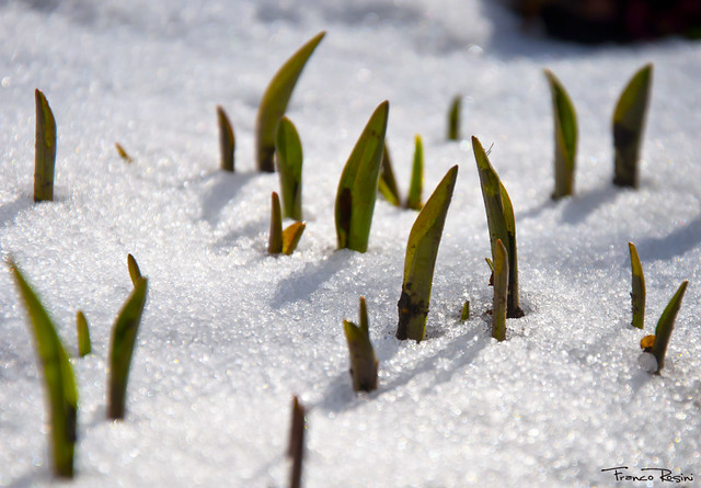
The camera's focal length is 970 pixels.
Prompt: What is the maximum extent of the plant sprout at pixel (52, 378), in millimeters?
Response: about 65 mm

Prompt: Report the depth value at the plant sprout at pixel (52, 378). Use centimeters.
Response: about 27.8 cm

